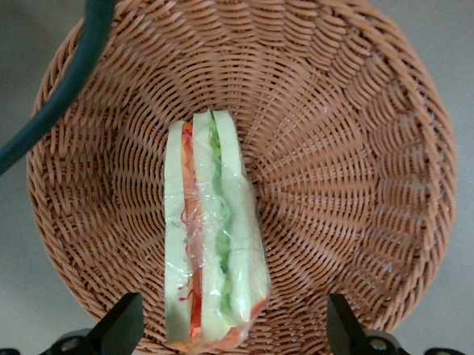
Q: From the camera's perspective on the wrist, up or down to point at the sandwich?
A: Up, toward the sandwich.
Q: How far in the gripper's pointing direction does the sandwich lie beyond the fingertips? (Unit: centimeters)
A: About 1.1 cm along the axis.
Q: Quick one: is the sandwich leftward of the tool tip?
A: yes
